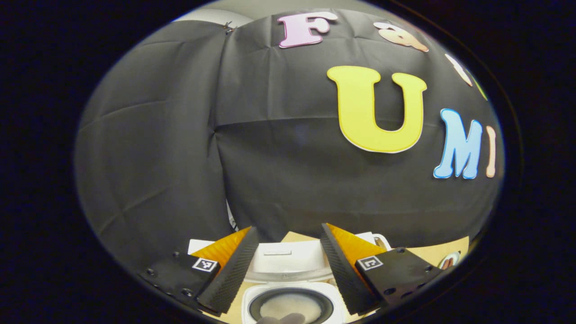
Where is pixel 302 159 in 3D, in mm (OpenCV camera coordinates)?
(50, -21, 533)

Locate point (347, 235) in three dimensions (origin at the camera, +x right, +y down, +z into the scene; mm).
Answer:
(55, 75, 110)

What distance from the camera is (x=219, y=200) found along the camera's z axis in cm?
67.1

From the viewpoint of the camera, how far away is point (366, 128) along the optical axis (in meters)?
0.407

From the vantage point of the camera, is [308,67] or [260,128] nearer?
[308,67]

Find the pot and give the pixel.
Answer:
[291, 306]

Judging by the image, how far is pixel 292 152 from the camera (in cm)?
53.9

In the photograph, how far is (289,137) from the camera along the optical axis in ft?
1.716

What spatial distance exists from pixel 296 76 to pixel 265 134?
0.948ft

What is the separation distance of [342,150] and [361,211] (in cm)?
30.3

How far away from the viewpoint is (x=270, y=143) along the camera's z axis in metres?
0.557

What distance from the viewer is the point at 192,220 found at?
0.535m

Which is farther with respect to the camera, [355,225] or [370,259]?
[355,225]

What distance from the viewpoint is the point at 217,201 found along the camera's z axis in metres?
0.659

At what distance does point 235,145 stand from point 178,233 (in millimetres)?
581

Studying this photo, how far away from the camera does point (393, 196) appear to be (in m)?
0.442

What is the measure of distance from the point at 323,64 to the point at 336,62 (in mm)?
48

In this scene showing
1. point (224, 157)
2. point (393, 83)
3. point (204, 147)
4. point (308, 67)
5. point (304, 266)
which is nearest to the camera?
point (304, 266)
